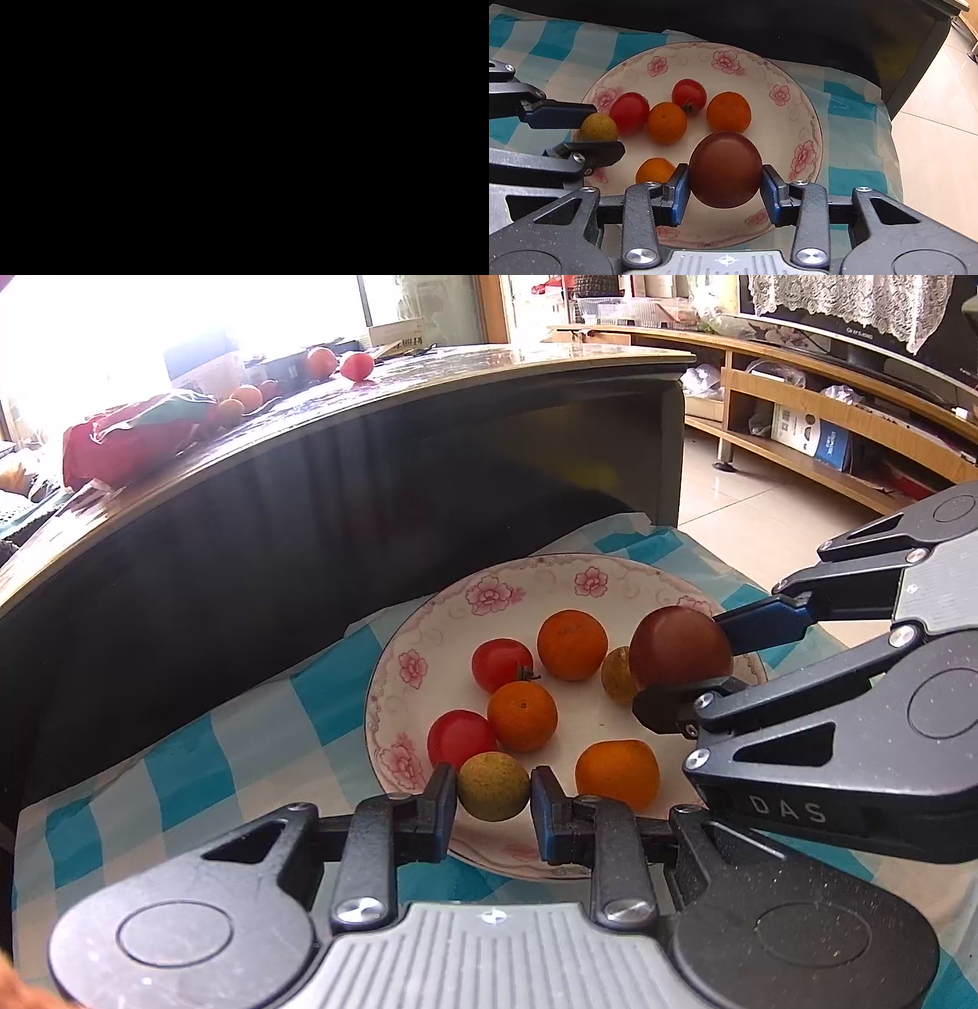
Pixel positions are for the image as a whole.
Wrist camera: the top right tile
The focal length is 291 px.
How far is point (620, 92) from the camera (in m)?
0.227
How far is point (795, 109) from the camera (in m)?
0.221
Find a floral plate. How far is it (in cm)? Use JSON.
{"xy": [800, 116], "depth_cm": 21.6}
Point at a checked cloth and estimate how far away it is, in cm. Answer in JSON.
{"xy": [543, 44], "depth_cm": 28.0}
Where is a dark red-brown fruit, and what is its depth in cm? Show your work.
Position in the image: (726, 169)
Endpoints: (725, 131), (725, 209)
Size in the image = 209 - 131 = 78 px
Physical size ≈ 3.6 cm
Depth = focal length · physical size / size in the image = 291 · 3.6 / 78 = 13.4 cm
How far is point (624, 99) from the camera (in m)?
0.204
